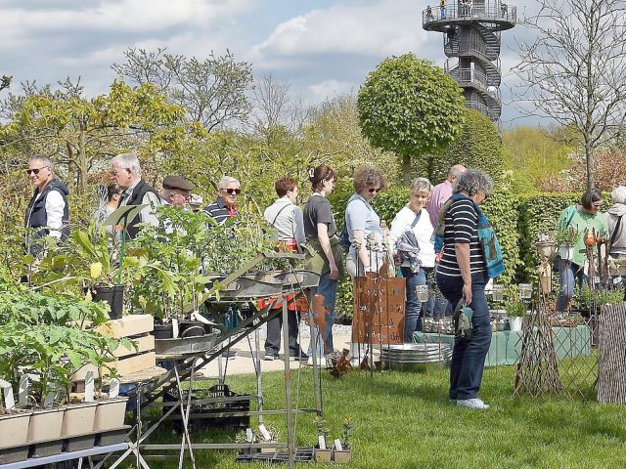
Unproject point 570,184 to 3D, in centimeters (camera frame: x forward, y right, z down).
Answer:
(2742, 715, -140)

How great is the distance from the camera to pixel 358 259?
8500 millimetres

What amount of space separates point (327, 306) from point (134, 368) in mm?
4721

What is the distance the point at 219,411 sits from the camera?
5.71 metres

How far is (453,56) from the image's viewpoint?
60.3 metres

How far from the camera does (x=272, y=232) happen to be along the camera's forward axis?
16.3 ft

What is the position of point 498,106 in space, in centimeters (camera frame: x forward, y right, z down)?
(6349, 1190, -820)

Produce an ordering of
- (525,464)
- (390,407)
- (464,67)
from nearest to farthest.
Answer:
(525,464) < (390,407) < (464,67)

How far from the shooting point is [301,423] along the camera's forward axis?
20.1 ft

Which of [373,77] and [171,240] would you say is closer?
[171,240]

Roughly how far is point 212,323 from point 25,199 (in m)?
8.13

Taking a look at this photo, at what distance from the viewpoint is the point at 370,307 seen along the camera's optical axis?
8.25m

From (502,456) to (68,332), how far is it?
2.97 m

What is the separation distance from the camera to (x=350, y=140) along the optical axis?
28816 mm

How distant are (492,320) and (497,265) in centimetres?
316

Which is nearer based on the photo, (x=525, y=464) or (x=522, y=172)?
(x=525, y=464)

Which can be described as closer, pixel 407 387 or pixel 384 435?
pixel 384 435

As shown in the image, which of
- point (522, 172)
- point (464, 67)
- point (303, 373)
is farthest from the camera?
point (464, 67)

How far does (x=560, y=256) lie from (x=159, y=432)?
492 centimetres

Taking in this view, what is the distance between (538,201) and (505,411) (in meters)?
7.31

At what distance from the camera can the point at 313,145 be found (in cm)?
2522

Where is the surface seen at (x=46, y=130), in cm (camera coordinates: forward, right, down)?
(1306, -351, -137)

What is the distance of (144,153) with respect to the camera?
13934 millimetres
